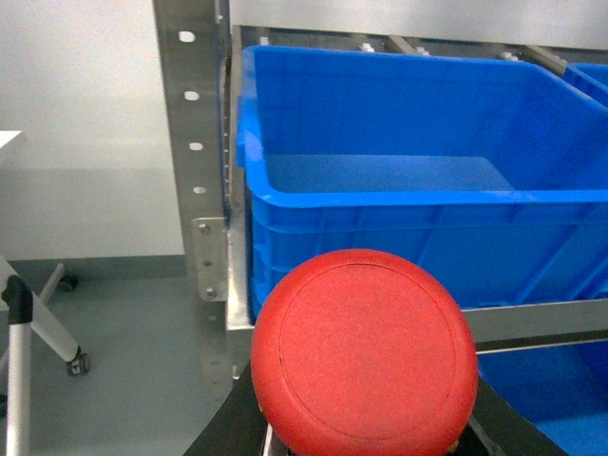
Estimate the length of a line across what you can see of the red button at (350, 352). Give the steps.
Real span ≈ 3.7 cm
Endpoints: (252, 352), (475, 352)
Span in pixels = 475 - 252 = 223 px
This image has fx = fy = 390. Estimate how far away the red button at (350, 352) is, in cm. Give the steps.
Depth = focal length × real span / span in pixels = 390 × 3.7 / 223 = 6.5 cm
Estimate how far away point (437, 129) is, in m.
0.616
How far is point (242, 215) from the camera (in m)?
0.476
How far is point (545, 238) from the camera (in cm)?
35.3
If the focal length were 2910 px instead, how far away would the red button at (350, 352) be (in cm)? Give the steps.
Depth = focal length × real span / span in pixels = 2910 × 3.7 / 223 = 48.3 cm
